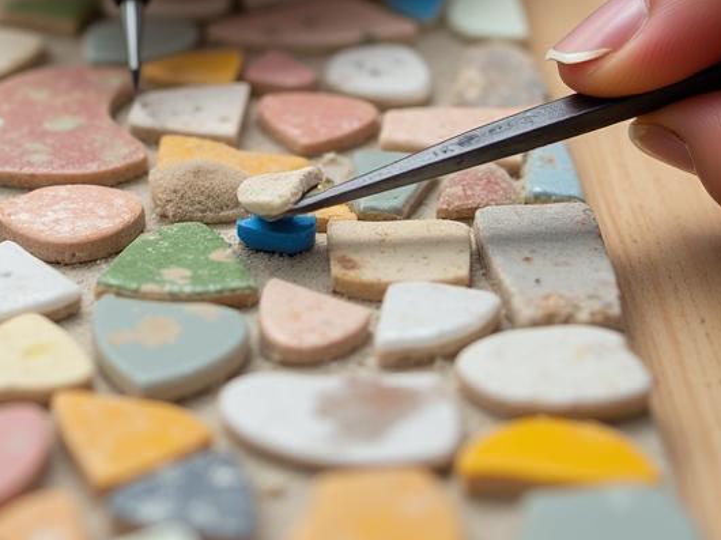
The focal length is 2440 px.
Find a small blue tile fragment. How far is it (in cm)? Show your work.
Position in the image: (193, 499)
Endpoints: (110, 494), (255, 503)
Apparent size = √((255 − 110)² + (503 − 494)²) = 145 px
Physical size ≈ 1.4 cm
Depth = focal length × physical size / apparent size = 2440 × 1.4 / 145 = 23.6 cm
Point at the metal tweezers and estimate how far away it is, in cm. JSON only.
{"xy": [533, 132], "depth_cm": 27.7}
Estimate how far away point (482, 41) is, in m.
0.331
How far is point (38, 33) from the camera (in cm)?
33.8
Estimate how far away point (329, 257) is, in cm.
27.6
